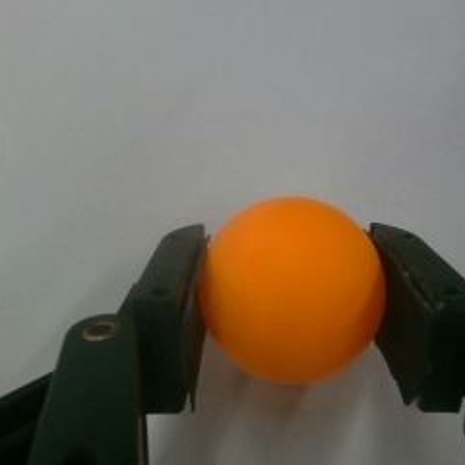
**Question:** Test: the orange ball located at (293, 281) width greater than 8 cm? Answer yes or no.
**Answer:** No

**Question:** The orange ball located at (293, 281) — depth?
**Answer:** Around 68 mm.

